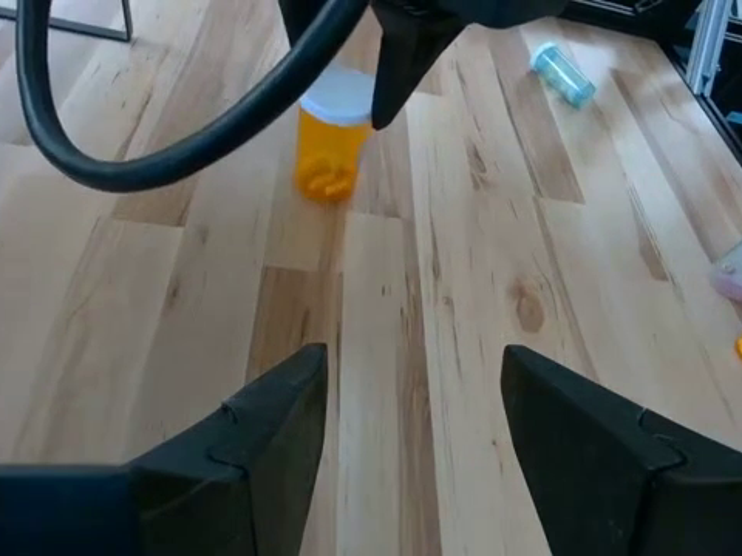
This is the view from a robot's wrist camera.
- viewer distance to the white-capped orange bottle at (336,101): 259 mm
- hand lateral shift for the white-capped orange bottle at (336,101): Left 33 mm
